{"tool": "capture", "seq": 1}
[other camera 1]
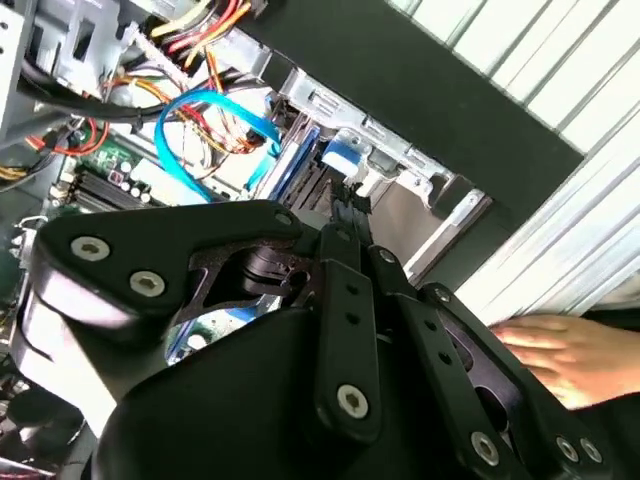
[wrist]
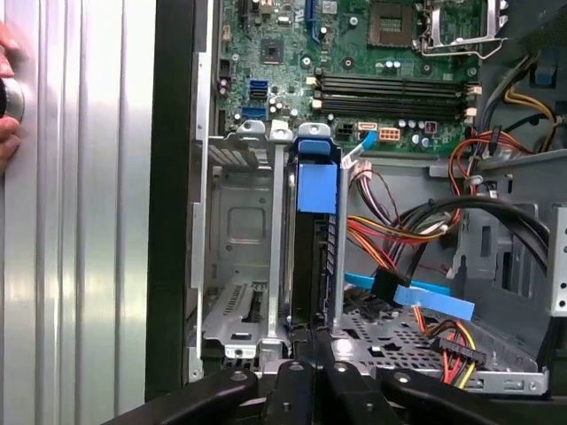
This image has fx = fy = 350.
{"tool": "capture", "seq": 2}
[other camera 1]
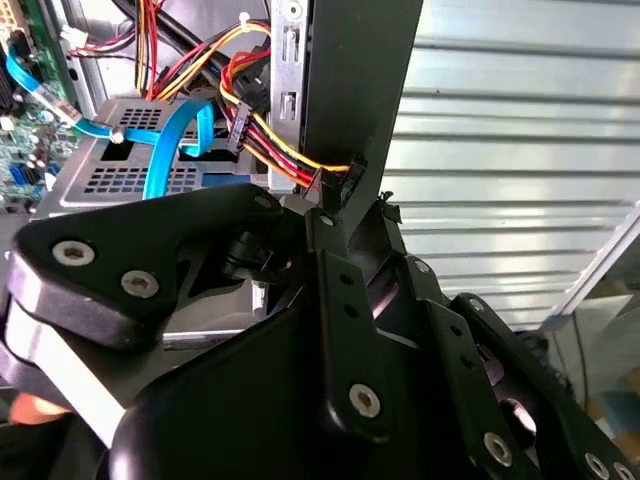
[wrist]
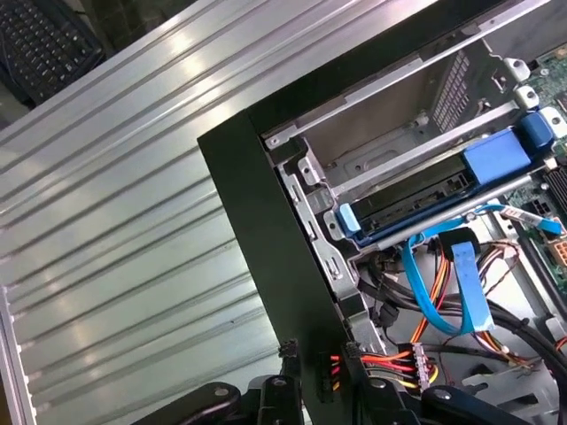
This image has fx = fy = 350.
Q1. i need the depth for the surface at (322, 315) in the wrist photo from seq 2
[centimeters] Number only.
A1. 18.4

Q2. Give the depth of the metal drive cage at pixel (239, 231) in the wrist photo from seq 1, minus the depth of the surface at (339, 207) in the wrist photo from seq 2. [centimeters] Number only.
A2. 14.7

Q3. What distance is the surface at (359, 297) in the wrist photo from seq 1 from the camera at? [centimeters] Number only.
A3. 28.1

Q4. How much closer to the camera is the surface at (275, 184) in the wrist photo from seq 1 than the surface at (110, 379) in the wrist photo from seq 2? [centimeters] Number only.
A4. 21.8

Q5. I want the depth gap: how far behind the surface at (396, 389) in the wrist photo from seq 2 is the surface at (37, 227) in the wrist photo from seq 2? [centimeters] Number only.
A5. 34.9

